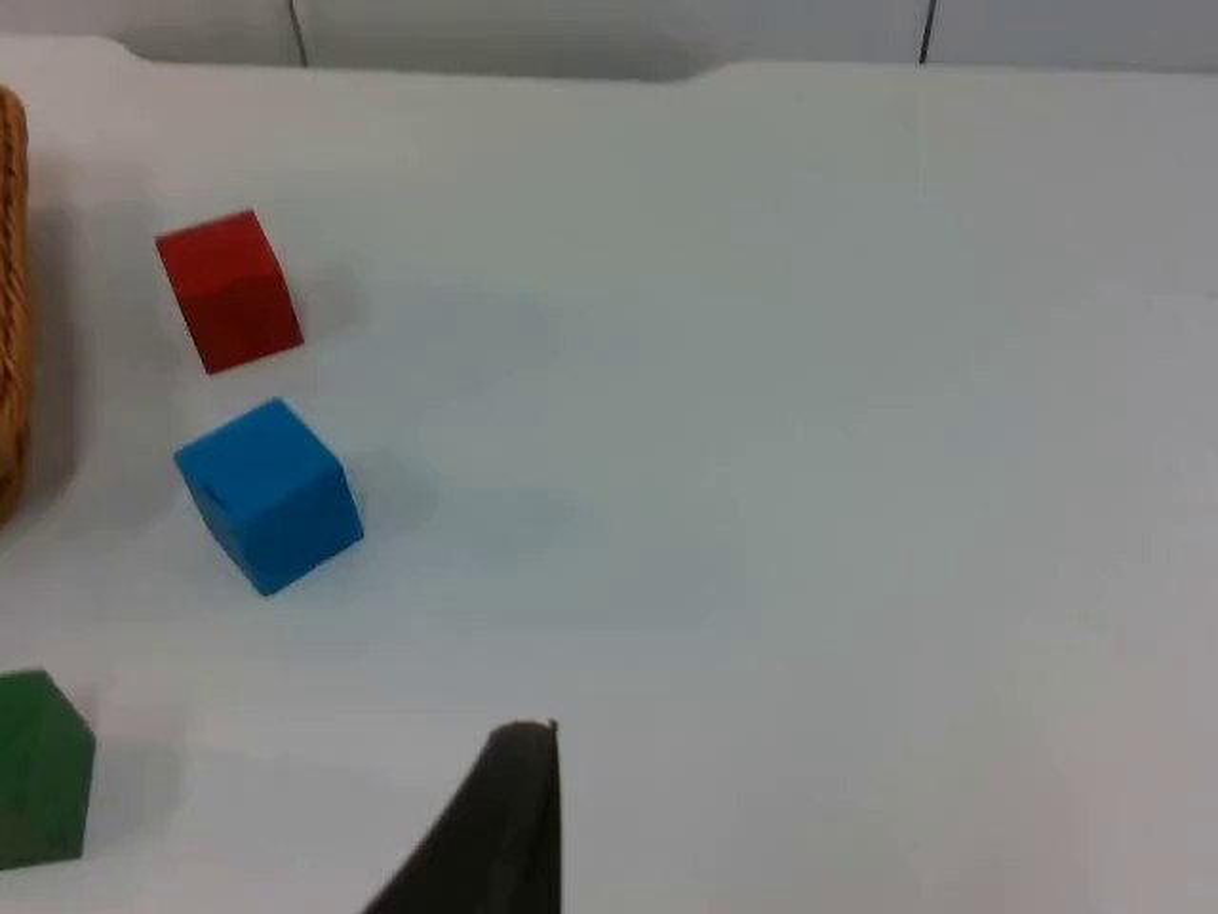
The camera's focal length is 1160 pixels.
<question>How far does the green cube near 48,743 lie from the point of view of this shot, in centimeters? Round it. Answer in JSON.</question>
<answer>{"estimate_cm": 40}</answer>
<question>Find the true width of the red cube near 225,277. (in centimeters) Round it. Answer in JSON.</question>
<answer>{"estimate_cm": 5}</answer>
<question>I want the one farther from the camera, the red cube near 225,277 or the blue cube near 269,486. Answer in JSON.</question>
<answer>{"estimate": "red cube"}</answer>
